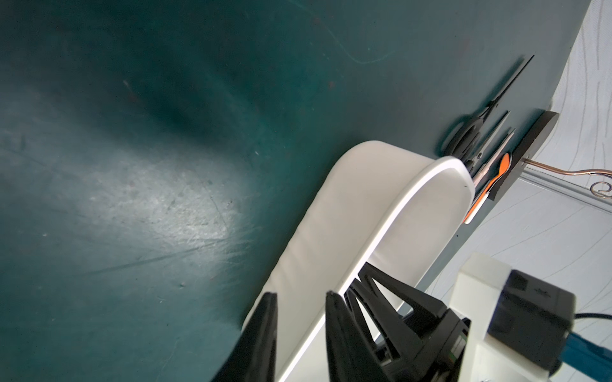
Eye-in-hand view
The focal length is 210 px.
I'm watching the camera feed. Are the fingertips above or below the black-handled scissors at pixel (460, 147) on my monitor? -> Below.
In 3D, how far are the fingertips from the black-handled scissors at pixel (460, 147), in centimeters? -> About 29.0 cm.
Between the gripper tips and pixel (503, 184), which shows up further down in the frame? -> The gripper tips.
